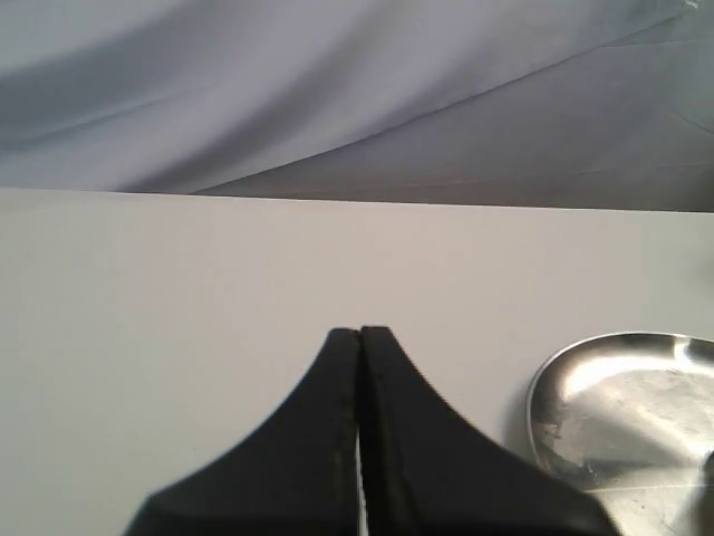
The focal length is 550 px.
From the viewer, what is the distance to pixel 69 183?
114.9 centimetres

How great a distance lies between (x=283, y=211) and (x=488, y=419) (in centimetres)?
38.7

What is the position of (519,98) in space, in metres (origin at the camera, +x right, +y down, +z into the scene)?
(0.315, -0.277, 1.058)

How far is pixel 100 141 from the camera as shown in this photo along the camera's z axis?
3.616 feet

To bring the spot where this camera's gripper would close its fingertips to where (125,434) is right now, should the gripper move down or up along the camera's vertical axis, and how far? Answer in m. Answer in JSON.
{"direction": "down", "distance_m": 0.094}

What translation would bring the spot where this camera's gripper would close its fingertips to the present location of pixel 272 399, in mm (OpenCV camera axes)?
(-61, 80, 274)

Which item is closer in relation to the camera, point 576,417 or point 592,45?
point 576,417

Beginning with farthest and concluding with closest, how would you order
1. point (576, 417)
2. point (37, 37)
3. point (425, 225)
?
point (37, 37)
point (425, 225)
point (576, 417)

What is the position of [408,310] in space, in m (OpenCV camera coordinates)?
(0.048, 0.061, 0.492)

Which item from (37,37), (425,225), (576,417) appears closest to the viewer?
(576,417)

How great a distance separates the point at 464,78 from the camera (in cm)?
103.5

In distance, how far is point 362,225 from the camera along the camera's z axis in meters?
0.648

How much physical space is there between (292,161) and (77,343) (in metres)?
0.730

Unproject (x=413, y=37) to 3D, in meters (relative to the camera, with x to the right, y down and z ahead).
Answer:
(0.105, -0.370, 0.992)

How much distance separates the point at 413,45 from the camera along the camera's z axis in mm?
999

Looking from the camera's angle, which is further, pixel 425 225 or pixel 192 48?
pixel 192 48

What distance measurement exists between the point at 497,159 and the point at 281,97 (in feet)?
1.463

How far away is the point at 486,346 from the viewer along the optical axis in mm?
448

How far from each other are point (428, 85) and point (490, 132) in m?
0.158

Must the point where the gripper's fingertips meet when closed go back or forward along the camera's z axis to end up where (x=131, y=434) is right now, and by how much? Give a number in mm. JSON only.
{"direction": "forward", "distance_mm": 245}

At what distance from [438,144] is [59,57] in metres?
0.727

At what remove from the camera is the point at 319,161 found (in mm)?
1124

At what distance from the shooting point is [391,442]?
0.234ft

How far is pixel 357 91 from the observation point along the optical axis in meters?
1.042

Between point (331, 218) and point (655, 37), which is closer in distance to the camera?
point (331, 218)

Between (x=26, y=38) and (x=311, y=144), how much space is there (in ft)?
1.787

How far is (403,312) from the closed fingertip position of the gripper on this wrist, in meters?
0.374
